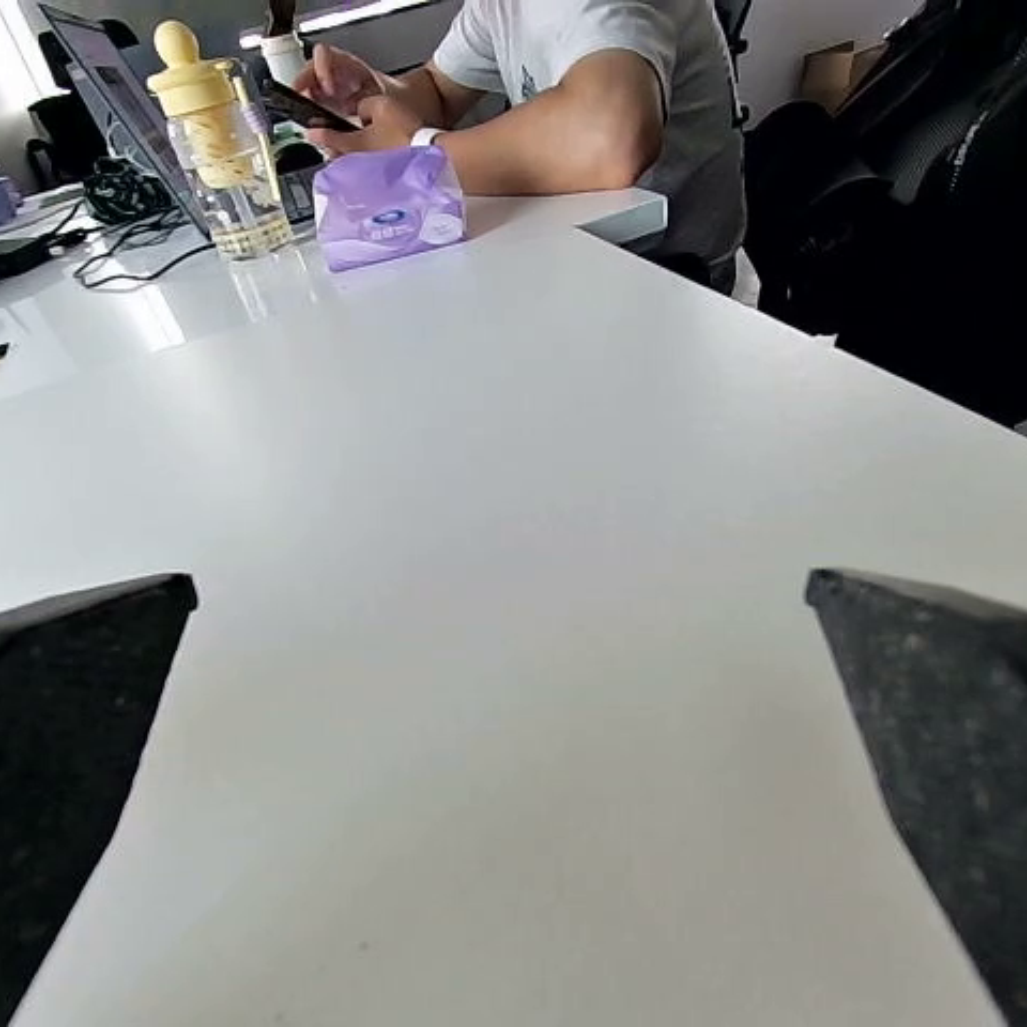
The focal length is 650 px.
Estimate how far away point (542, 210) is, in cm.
58.0
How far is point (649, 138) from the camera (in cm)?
55.4
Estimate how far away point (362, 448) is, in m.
0.310
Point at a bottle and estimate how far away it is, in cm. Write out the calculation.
Pixel: (219, 129)
Opposite edges: (179, 154), (265, 117)
Span in the image = sqrt((265 - 179)**2 + (154 - 117)**2) = 94 px
Actual span ~ 8.3 cm
Depth = focal length * actual span / span in the image = 650 * 8.3 / 94 = 57.4 cm
